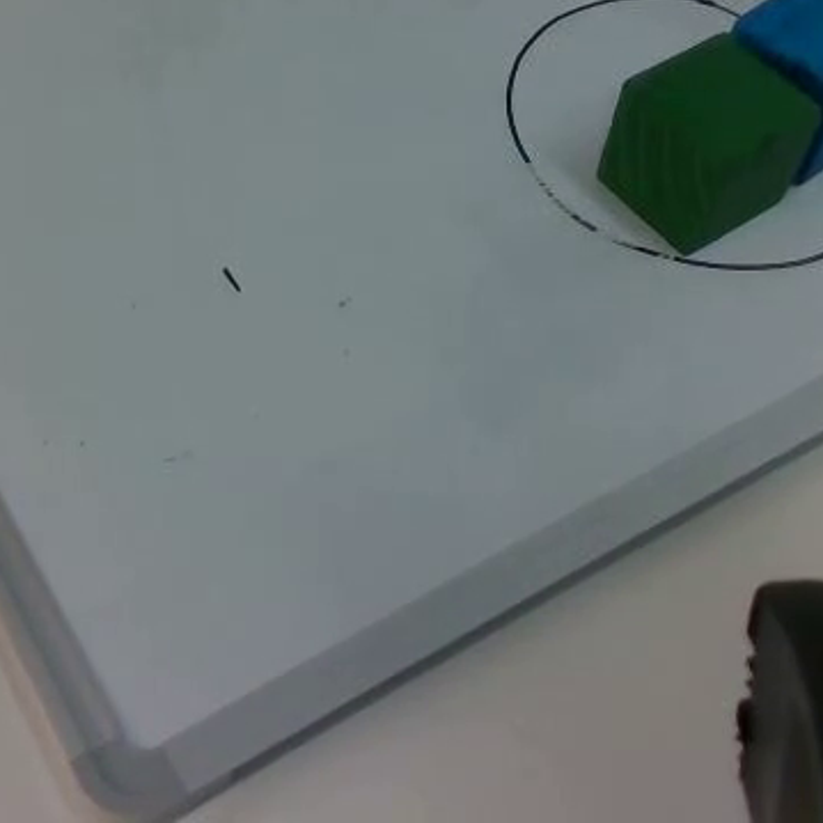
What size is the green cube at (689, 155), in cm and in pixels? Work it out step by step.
True size: about 6.8 cm
Endpoints: (638, 212), (771, 66)
Apparent size = sqrt((771 - 638)^2 + (212 - 66)^2) = 197 px
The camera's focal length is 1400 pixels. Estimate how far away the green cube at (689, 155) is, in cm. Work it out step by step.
Distance from the camera = focal length * true size / apparent size = 1400 * 6.8 / 197 = 48.3 cm
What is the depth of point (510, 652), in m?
0.41
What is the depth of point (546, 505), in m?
0.44
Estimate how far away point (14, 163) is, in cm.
54.2
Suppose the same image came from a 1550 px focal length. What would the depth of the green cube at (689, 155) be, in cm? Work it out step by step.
Distance from the camera = focal length * true size / apparent size = 1550 * 6.8 / 197 = 53.5 cm
